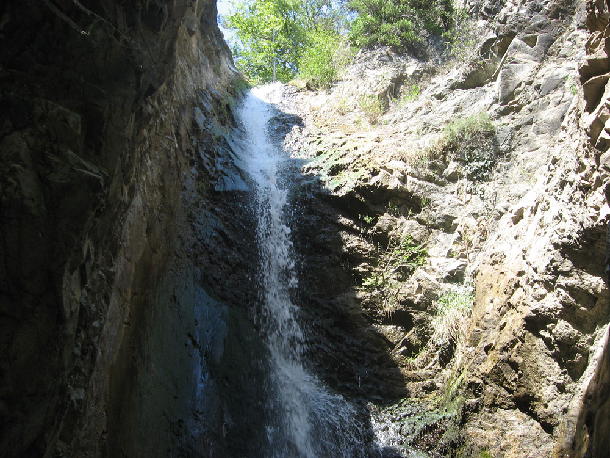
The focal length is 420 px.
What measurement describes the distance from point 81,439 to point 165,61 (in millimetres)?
4207

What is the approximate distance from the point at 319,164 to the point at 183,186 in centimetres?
296

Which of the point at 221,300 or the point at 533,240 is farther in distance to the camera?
the point at 221,300

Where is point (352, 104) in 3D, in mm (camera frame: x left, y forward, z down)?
(-1268, 11047, -3287)

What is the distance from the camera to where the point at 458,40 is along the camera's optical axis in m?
10.6

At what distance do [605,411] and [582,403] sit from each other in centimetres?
70

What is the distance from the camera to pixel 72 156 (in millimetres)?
2824

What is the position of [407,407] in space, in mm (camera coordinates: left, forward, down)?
(-1377, 5590, 2383)

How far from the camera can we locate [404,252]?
6.95 m

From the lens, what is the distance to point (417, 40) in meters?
11.9

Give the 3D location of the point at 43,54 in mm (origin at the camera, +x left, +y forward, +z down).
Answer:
(1735, 2770, -1156)

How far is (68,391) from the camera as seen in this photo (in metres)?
3.07

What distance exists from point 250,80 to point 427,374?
49.1 ft

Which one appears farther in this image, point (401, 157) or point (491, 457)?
point (401, 157)

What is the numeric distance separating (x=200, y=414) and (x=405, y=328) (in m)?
3.17

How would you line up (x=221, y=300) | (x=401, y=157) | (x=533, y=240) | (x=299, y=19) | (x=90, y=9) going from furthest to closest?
(x=299, y=19) → (x=401, y=157) → (x=221, y=300) → (x=533, y=240) → (x=90, y=9)

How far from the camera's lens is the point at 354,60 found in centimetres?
1247

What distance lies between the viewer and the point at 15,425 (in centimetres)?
244

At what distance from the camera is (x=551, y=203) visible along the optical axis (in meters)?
4.87

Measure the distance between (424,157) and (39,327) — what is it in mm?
6730

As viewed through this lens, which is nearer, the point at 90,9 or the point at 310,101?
the point at 90,9

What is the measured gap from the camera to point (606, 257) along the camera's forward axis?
3.56 m

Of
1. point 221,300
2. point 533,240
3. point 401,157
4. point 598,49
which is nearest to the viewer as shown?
point 598,49
